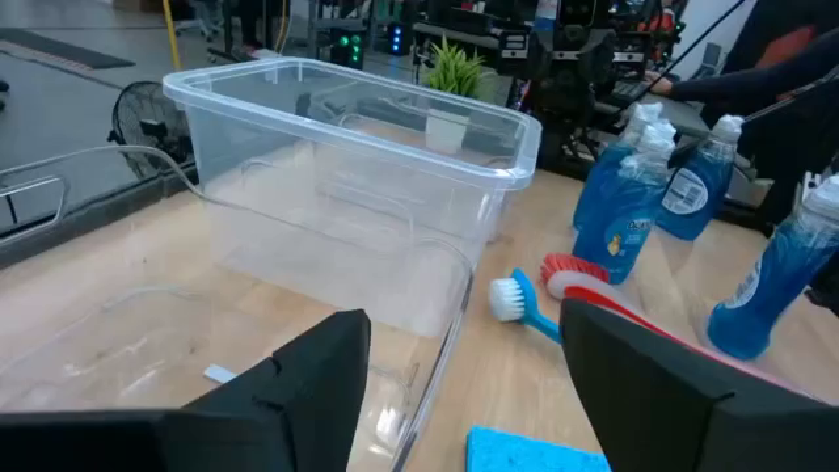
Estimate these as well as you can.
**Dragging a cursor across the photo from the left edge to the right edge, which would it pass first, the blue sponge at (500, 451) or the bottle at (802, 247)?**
The blue sponge.

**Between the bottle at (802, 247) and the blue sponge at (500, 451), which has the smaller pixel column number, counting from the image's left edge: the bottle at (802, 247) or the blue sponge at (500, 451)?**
The blue sponge.

